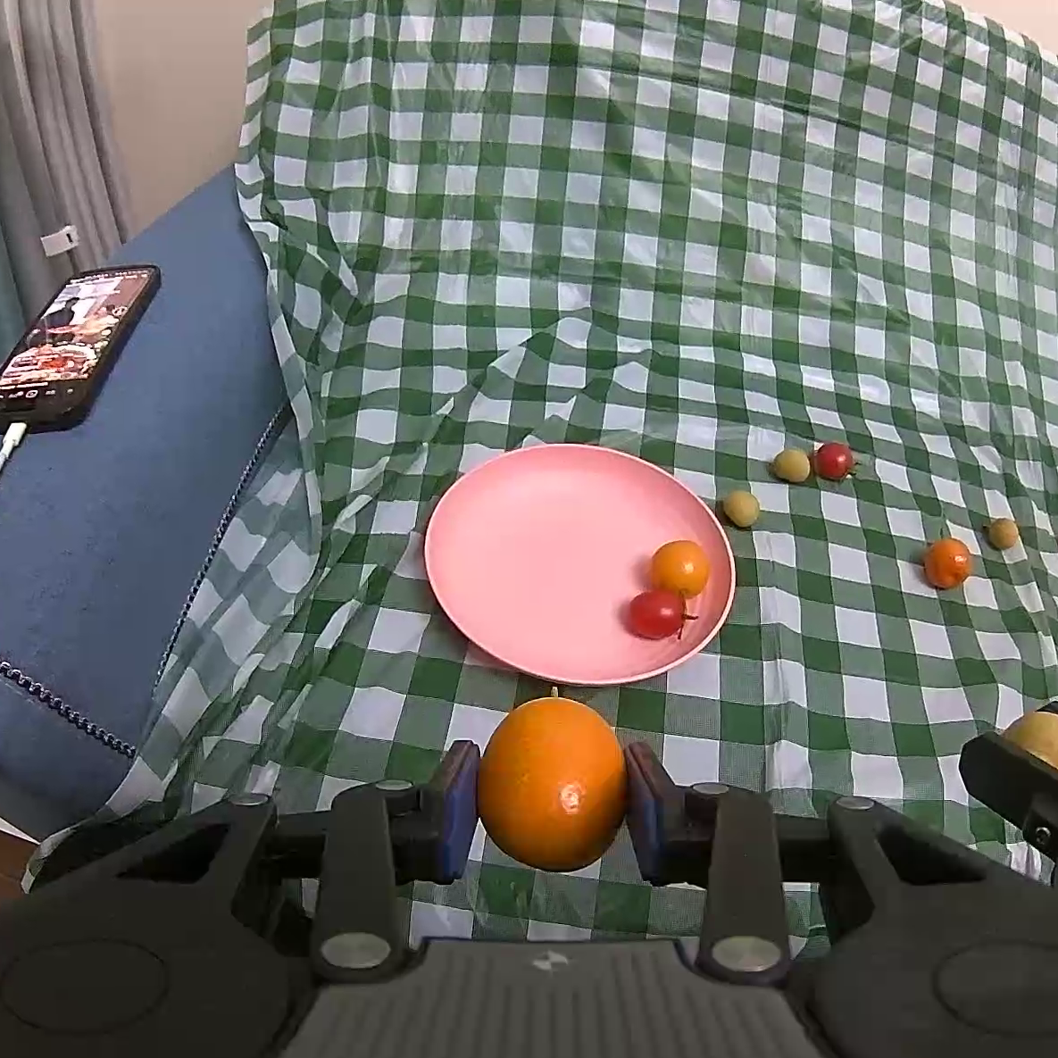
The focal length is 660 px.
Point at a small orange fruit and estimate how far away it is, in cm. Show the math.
Position in the image: (680, 566)
Opposite edges: (652, 556), (709, 578)
Apparent size = √((709 − 652)² + (578 − 556)²) = 61 px
Real size ≈ 3.9 cm
Depth = focal length × real size ÷ apparent size = 660 × 3.9 ÷ 61 = 42.2 cm
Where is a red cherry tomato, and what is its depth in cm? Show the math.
Position in the image: (656, 612)
Opposite edges: (627, 609), (685, 620)
Apparent size = √((685 − 627)² + (620 − 609)²) = 59 px
Real size ≈ 3.6 cm
Depth = focal length × real size ÷ apparent size = 660 × 3.6 ÷ 59 = 40.3 cm
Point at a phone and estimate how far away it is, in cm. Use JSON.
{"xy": [69, 350], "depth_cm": 28.9}
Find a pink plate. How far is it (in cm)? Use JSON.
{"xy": [529, 537], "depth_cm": 44.5}
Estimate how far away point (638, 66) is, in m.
0.496
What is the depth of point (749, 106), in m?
0.517
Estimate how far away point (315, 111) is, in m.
0.473
